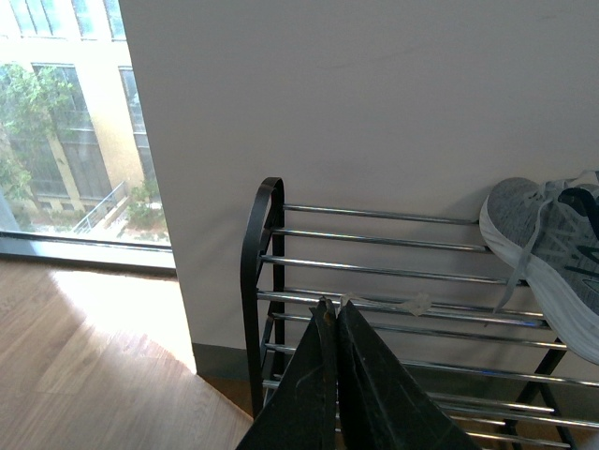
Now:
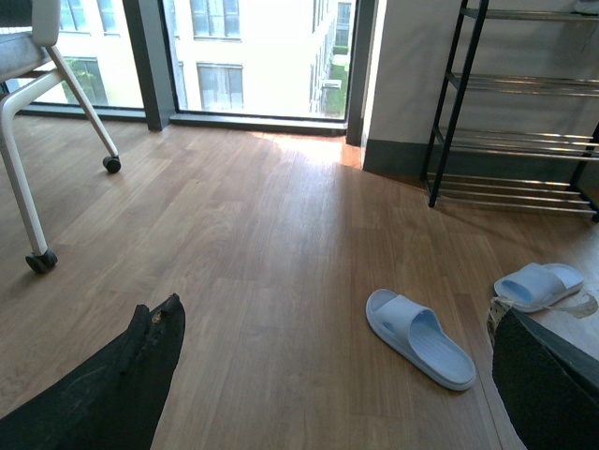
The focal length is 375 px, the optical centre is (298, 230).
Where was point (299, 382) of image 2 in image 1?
hidden
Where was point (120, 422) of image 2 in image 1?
on the gripper
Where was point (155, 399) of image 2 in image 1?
on the gripper
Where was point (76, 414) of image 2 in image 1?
on the gripper
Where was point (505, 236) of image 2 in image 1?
hidden
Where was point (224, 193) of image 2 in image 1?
hidden
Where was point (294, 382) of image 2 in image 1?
hidden
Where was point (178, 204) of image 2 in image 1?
hidden
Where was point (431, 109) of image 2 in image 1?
hidden
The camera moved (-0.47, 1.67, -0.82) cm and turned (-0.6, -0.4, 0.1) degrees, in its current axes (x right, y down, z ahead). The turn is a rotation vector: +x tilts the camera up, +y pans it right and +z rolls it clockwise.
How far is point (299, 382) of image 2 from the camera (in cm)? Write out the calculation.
Match in image 1: hidden, so can't triangulate
Estimated depth ≈ 63.7 cm
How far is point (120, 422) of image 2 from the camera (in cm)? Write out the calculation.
Match in image 1: it moves with the camera, so can't triangulate
Estimated depth ≈ 7.0 cm
